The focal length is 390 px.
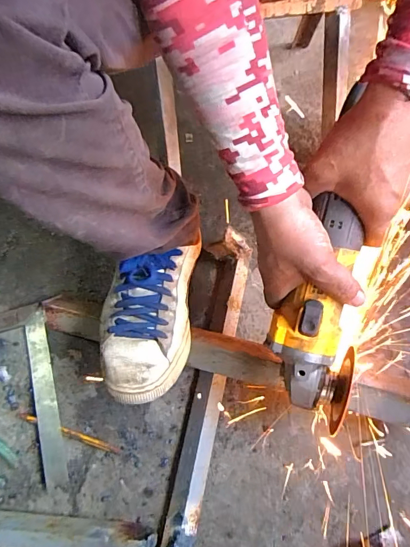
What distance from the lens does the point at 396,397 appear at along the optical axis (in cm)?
40.5

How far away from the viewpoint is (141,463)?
18.23 inches

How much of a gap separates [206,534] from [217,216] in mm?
431

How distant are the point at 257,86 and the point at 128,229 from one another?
0.535ft

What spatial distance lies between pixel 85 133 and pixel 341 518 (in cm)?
45.1

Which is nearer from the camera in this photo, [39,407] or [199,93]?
[199,93]

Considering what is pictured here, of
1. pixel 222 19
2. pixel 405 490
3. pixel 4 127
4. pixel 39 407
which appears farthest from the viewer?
pixel 39 407

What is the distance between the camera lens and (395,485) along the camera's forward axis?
16.54 inches

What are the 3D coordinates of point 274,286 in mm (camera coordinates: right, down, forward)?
(67, 13, 377)

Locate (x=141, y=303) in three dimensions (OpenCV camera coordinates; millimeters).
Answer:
(-73, 35, 451)

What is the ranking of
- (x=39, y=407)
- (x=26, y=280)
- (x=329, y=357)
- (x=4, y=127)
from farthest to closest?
(x=26, y=280)
(x=39, y=407)
(x=329, y=357)
(x=4, y=127)

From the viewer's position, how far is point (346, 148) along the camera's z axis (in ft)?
1.043

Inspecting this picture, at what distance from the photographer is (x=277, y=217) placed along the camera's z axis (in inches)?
12.67

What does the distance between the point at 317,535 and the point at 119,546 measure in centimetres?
21.7

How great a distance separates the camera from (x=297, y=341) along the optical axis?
0.367 meters

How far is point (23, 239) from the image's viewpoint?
627mm

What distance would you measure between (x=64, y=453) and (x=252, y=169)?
1.310 feet

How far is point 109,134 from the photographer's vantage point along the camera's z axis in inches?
10.80

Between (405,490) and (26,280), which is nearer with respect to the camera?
(405,490)

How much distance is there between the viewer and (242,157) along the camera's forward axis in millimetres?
308

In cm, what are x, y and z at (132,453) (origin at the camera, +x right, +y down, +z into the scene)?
(-8.9, 22.1, 46.9)

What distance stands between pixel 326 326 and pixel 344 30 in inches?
16.49

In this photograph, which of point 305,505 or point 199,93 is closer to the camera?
point 199,93
